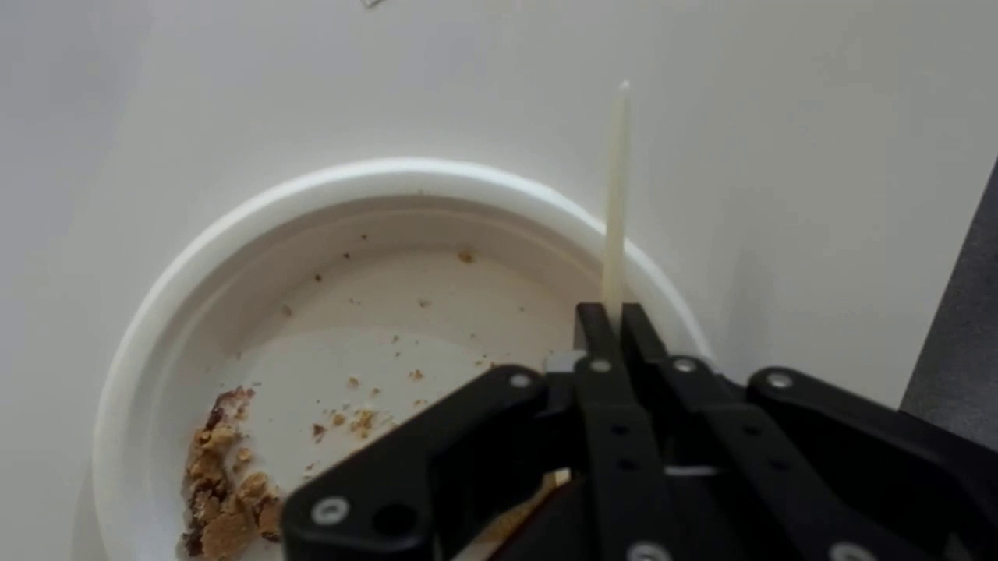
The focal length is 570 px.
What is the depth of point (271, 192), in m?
0.19
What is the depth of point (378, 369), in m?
0.21
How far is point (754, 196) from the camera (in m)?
0.21
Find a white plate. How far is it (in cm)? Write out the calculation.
Position in the image: (240, 322)
Edge pixels: (94, 441), (561, 196)
Size in the image = sqrt((561 - 94)^2 + (441 - 196)^2) = 527 px
Real size ≈ 17.9 cm
Depth = focal length * real size / size in the image = 570 * 17.9 / 527 = 19.4 cm
